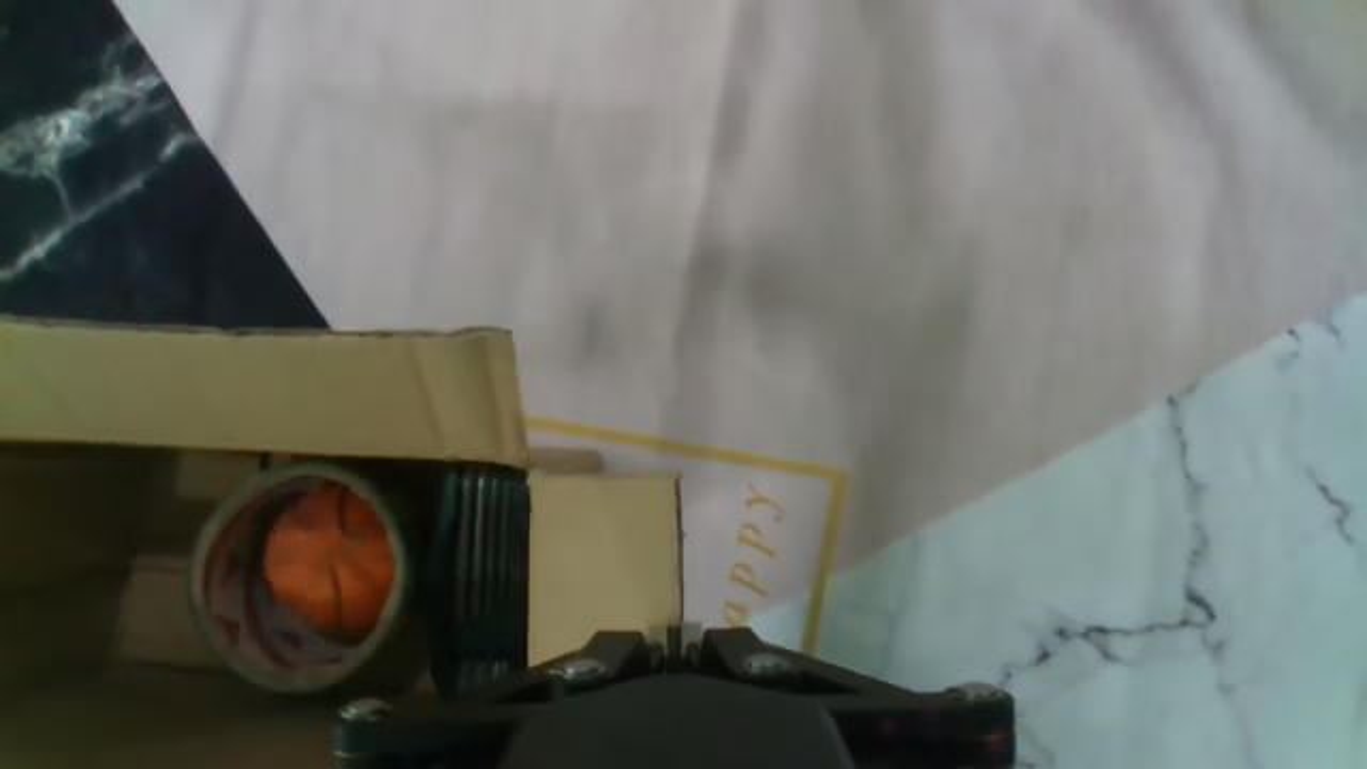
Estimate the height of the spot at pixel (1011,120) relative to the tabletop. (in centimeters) 0.0
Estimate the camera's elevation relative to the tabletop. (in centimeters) 42.9
